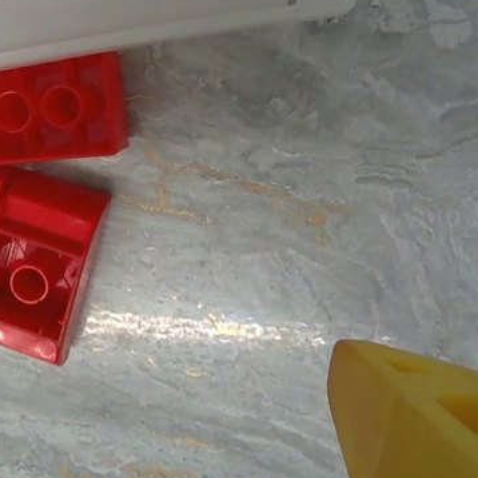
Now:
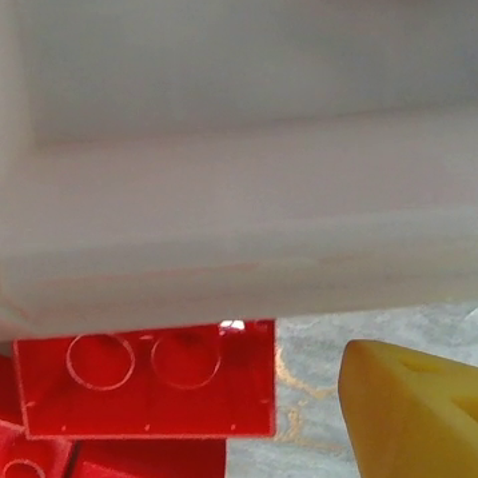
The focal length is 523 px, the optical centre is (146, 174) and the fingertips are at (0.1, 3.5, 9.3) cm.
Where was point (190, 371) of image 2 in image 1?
[65, 116]
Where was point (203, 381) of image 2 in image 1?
[72, 121]
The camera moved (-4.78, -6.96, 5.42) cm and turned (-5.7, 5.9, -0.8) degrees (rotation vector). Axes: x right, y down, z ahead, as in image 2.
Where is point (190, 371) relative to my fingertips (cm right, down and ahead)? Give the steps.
Match in image 1: (65, 116)
Lens distortion: small
Without the rotation = (65, 116) rotated by (5.7, -5.9, 0.8) degrees = (8, 59)
Disparity in y = 59 - 371 = -312 px
Pixels from centre = 59 - 174 = -115 px
Depth = (focal length * move down - pixels from centre * move ahead) / disparity = (523 * (-6.96) - (-115) * 5.42) / (-312) = (-3640.08 - (-623.3)) / (-312) = -3016.78 / (-312) = 9.7 cm
Right of the camera = (x - centre x) * depth / focal length = (190 - 146) * 9.7 / 523 = 0.8 cm
Down from the camera = (y - centre y) * depth / focal length = (371 - 174) * 9.7 / 523 = 3.7 cm
Offset = (right, down, depth) - fingertips = (0.8, 3.7, 9.7) - (0.1, 3.5, 9.3) = (0.7, 0.2, 0.4) cm
Is that point where the fingertips would close? yes
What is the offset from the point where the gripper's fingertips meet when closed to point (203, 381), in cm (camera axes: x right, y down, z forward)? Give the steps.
Match in image 1: (72, 121)
Lens distortion: small
Without the rotation = (72, 121) rotated by (5.7, -5.9, 0.8) degrees = (16, 65)
Disparity in y = 65 - 381 = -316 px
Pixels from centre = 65 - 174 = -109 px
Depth = (focal length * move down - pixels from centre * move ahead) / disparity = (523 * (-6.96) - (-109) * 5.42) / (-316) = (-3640.08 - (-590.78)) / (-316) = -3049.3 / (-316) = 9.6 cm
Right of the camera = (x - centre x) * depth / focal length = (203 - 146) * 9.6 / 523 = 1.0 cm
Down from the camera = (y - centre y) * depth / focal length = (381 - 174) * 9.6 / 523 = 3.8 cm
Offset = (right, down, depth) - fingertips = (1.0, 3.8, 9.6) - (0.1, 3.5, 9.3) = (0.9, 0.3, 0.3) cm
Is that point where the fingertips would close? yes
